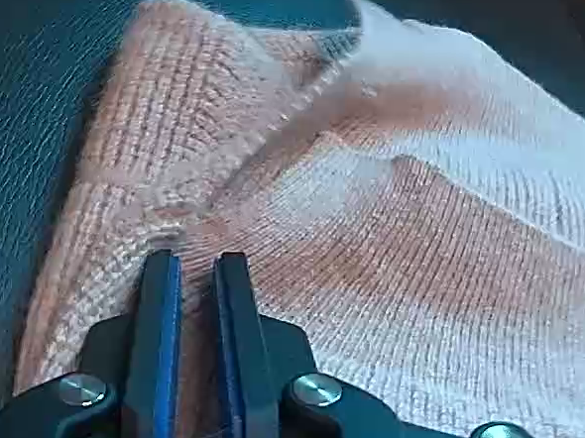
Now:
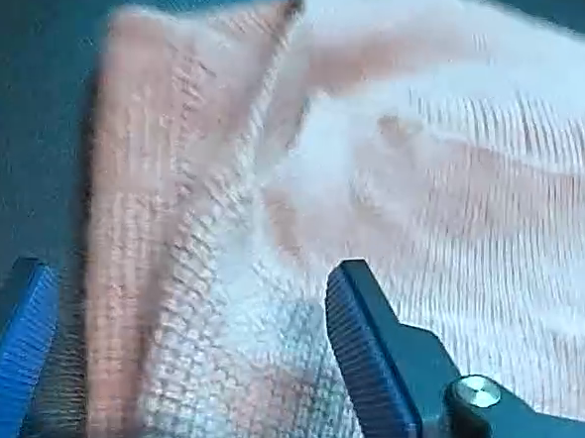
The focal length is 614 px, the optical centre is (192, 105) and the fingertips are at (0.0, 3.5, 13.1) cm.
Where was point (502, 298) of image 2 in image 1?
[497, 378]
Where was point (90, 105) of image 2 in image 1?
[98, 88]
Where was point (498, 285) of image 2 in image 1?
[494, 364]
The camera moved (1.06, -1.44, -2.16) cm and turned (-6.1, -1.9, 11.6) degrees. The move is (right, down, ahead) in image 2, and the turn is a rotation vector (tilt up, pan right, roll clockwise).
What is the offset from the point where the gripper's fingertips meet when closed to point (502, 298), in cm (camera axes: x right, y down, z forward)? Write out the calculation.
Same point in image 1: (497, 378)
Lens distortion: too large to triangulate
Estimated depth ≈ 15.5 cm
Right of the camera ≈ 9.0 cm
Down from the camera ≈ 5.6 cm
Offset = (right, down, depth) - fingertips = (9.0, 5.6, 15.5) - (0.0, 3.5, 13.1) = (9.0, 2.1, 2.4) cm
If I closed now, would that point be between the fingertips? no
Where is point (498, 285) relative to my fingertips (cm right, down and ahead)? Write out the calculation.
Same point in image 1: (494, 364)
Lens distortion: too large to triangulate
Estimated depth ≈ 15.7 cm
Right of the camera ≈ 8.9 cm
Down from the camera ≈ 5.3 cm
Offset = (right, down, depth) - fingertips = (8.9, 5.3, 15.7) - (0.0, 3.5, 13.1) = (8.9, 1.8, 2.6) cm
If I closed now, would that point be between the fingertips? no
